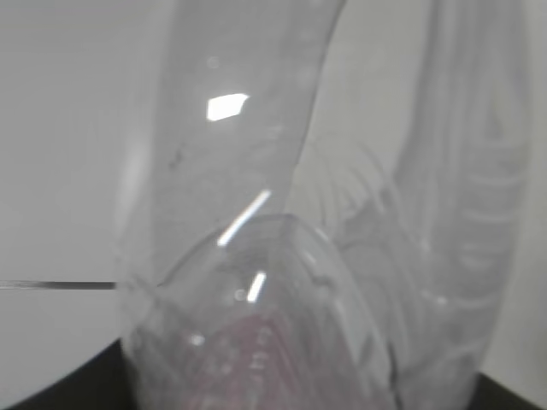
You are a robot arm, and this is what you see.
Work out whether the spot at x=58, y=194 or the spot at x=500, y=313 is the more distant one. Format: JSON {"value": "spot at x=58, y=194"}
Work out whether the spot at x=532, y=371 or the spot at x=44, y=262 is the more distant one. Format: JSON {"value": "spot at x=44, y=262"}
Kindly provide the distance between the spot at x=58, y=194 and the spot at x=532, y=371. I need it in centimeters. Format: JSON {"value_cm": 38.0}
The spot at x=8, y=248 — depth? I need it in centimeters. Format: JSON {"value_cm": 35.3}
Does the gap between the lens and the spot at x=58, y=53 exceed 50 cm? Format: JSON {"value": false}
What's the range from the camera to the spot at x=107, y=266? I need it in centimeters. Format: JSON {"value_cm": 36.5}
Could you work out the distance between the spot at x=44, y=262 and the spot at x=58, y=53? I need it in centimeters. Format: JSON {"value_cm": 17.9}
